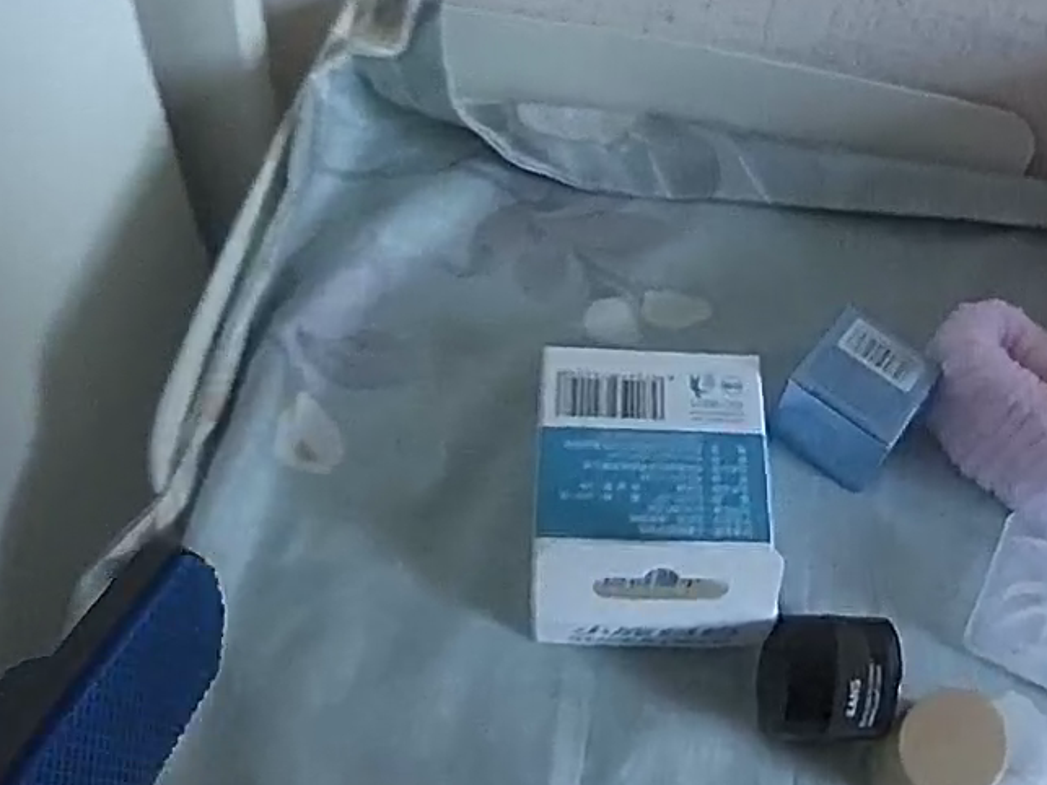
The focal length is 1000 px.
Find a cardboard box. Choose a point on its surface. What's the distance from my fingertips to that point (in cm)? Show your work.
Where the fingertips would meet: at (639, 585), depth ≈ 13.1 cm
Cardboard box: at (648, 447), depth ≈ 29.6 cm
Ahead = object depth − fingertip depth = 29.6 − 13.1 = 16.5 cm
Right of the fingertips ≈ 0.3 cm
Down from the fingertips ≈ 0.2 cm
Distance = √(ahead² + right² + down²) = √(16.5² + 0.3² + 0.2²) = 16.5 cm
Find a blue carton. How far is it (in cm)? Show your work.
Position in the image: (849, 403)
Opposite edges: (809, 461), (894, 338)
Apparent size = √((894 − 809)² + (461 − 338)²) = 150 px
Physical size ≈ 5.0 cm
Distance = focal length × physical size / apparent size = 1000 × 5.0 / 150 = 33.3 cm
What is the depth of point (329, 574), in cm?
28.7
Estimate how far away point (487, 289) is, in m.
0.356
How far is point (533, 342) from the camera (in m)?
0.347
